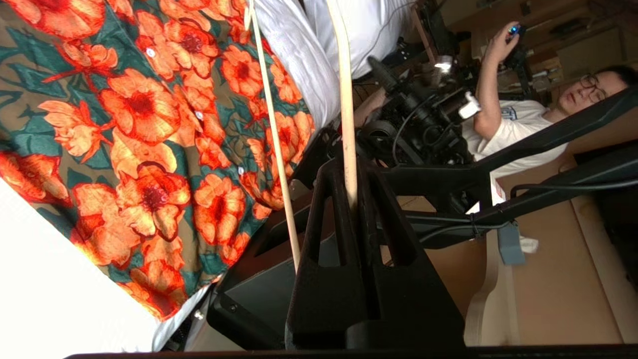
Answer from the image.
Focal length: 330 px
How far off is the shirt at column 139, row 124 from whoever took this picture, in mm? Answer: 419mm.
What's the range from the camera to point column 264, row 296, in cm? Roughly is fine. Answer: 43cm.
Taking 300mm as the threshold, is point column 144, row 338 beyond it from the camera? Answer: Yes.
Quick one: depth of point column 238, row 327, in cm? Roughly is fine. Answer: 45cm.
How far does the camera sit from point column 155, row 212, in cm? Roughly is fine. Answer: 41cm.
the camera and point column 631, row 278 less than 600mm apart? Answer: No.
